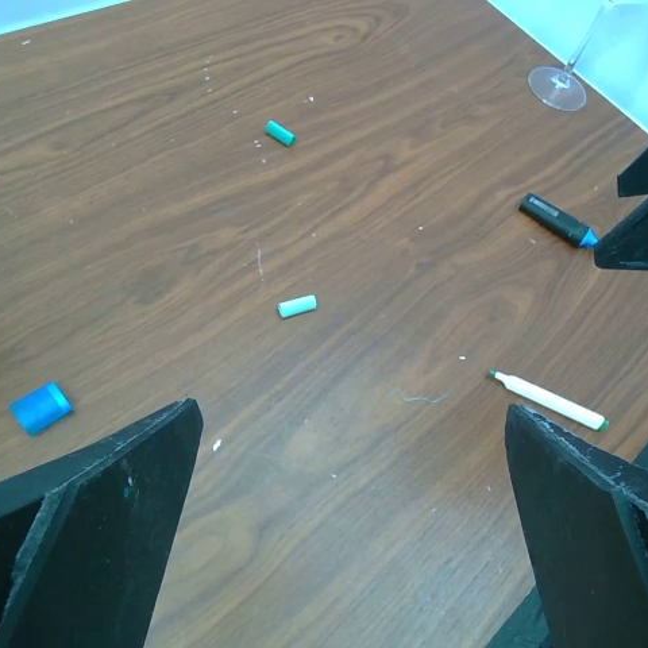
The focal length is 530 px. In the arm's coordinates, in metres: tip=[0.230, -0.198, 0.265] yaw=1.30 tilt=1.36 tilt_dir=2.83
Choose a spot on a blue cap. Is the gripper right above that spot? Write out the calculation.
Blue cap: pixel (45, 405)
Spot straight below the gripper: (298, 539)
Offset right in the picture ≈ -0.177 m
Offset up in the picture ≈ 0.077 m
Picture right, in the arm's axes = (cos(yaw), sin(yaw)) = (cos(1.30), sin(1.30)) = (0.267, 0.964)
Picture up, in the arm's axes = (-sin(yaw), cos(yaw)) = (-0.964, 0.267)
Move = offset right × picture right + offset up × picture up = -0.177 × (0.267, 0.964) + 0.077 × (-0.964, 0.267) = (-0.121, -0.150) m
Target = tip + move = (0.230, -0.198) + (-0.121, -0.150) = (0.109, -0.348) m
Distance to move = √((-0.121)² + (-0.150)²) = 0.193 m
Lined up (within 0.02 m)? 0.193 ≥ 0.02, so no
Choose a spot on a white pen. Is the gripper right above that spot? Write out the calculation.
White pen: pixel (513, 384)
Spot straight below the gripper: (298, 539)
Offset right in the picture ≈ 0.173 m
Offset up in the picture ≈ 0.128 m
Picture right, in the arm's axes = (cos(yaw), sin(yaw)) = (cos(1.30), sin(1.30)) = (0.267, 0.964)
Picture up, in the arm's axes = (-sin(yaw), cos(yaw)) = (-0.964, 0.267)
Move = offset right × picture right + offset up × picture up = 0.173 × (0.267, 0.964) + 0.128 × (-0.964, 0.267) = (-0.077, 0.201) m
Target = tip + move = (0.230, -0.198) + (-0.077, 0.201) = (0.153, 0.003) m
Distance to move = √((-0.077)² + 0.201²) = 0.215 m
Lined up (within 0.02 m)? 0.215 ≥ 0.02, so no
